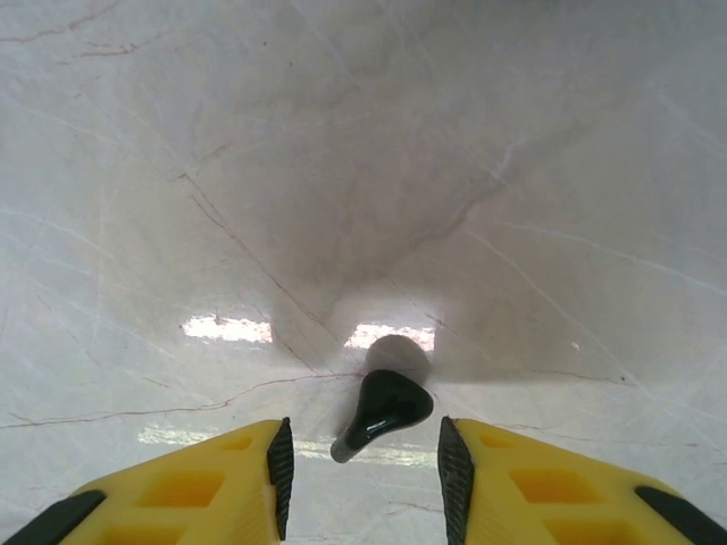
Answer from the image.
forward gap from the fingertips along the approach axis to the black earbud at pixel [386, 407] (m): 0.006
